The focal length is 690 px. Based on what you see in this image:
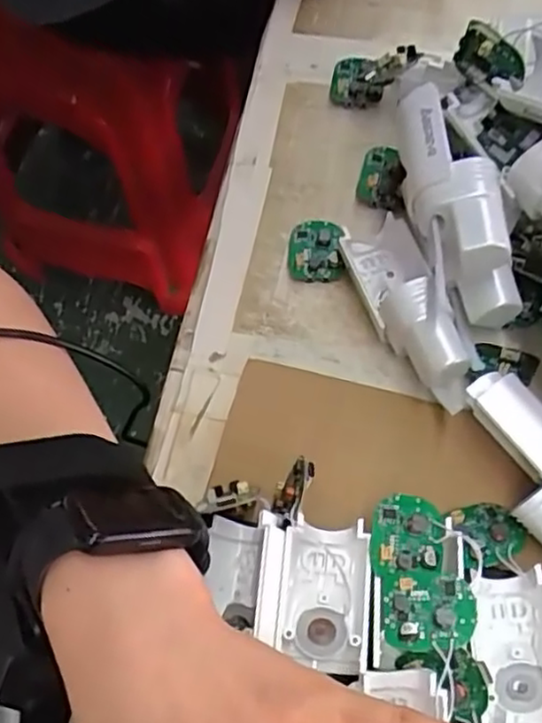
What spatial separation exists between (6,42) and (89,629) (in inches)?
29.45

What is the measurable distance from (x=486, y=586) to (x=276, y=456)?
0.346ft

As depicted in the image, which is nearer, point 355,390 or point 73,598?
point 73,598

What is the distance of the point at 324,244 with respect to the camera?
0.358 m

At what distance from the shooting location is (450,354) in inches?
11.38

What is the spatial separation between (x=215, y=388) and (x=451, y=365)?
0.365ft

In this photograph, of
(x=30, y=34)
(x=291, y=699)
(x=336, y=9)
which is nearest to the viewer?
(x=291, y=699)

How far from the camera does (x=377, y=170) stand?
1.221 feet

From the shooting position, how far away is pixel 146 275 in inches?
42.05

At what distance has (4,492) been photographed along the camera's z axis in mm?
234

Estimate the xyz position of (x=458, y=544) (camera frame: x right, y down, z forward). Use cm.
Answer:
(7.4, 7.2, 26.5)

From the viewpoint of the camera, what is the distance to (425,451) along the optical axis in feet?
1.040

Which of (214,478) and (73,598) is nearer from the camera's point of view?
(73,598)

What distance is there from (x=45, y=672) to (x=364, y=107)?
32.7 cm

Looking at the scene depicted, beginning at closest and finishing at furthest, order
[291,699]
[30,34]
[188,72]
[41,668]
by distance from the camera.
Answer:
[291,699] < [41,668] < [30,34] < [188,72]

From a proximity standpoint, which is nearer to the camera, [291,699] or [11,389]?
[291,699]

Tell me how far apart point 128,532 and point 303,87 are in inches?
11.61

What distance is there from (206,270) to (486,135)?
0.147 meters

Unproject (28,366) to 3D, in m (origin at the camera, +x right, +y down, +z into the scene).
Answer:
(-0.098, 0.003, 0.284)

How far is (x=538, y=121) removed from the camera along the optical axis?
0.292 m

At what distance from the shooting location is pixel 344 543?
0.922 feet

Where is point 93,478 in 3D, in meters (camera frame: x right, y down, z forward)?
(-0.061, 0.041, 0.239)

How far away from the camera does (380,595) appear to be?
25.7 centimetres
